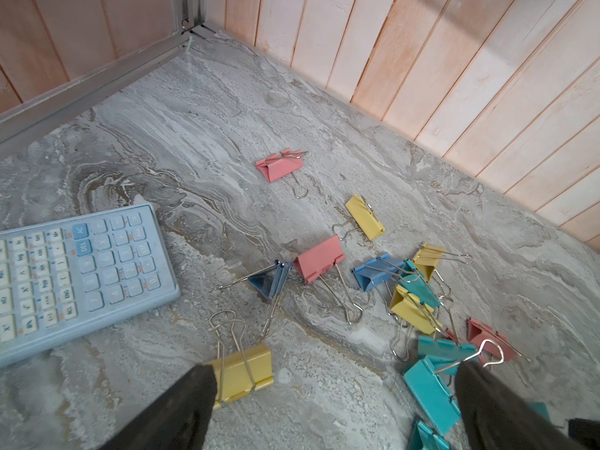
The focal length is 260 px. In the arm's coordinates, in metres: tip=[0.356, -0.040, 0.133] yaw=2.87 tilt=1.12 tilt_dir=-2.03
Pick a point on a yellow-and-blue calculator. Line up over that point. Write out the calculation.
Yellow-and-blue calculator: at (66, 278)
Spot straight below the gripper: (275, 395)
Gap right in the picture ≈ -0.144 m
Gap up in the picture ≈ 0.054 m
Picture right, in the arm's axes = (cos(yaw), sin(yaw)) = (cos(2.87), sin(2.87)) = (-0.963, 0.268)
Picture up, in the arm's axes = (-sin(yaw), cos(yaw)) = (-0.268, -0.963)
Move = gap right × picture right + gap up × picture up = -0.144 × (-0.963, 0.268) + 0.054 × (-0.268, -0.963) = (0.124, -0.091) m
Goal = tip + move = (0.356, -0.040) + (0.124, -0.091) = (0.480, -0.131) m
Length of the move = √(0.124² + (-0.091)²) = 0.154 m
Already lined up (within 0.02 m)? 0.154 ≥ 0.02, so no
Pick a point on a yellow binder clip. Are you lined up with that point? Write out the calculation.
Yellow binder clip: at (245, 372)
Spot straight below the gripper: (275, 395)
Gap right in the picture ≈ -0.025 m
Gap up in the picture ≈ 0.011 m
Picture right, in the arm's axes = (cos(yaw), sin(yaw)) = (cos(2.87), sin(2.87)) = (-0.963, 0.268)
Picture up, in the arm's axes = (-sin(yaw), cos(yaw)) = (-0.268, -0.963)
Move = gap right × picture right + gap up × picture up = -0.025 × (-0.963, 0.268) + 0.011 × (-0.268, -0.963) = (0.021, -0.017) m
Goal = tip + move = (0.356, -0.040) + (0.021, -0.017) = (0.377, -0.057) m
Length of the move = √(0.021² + (-0.017)²) = 0.027 m
Lined up (within 0.02 m)? 0.027 ≥ 0.02, so no
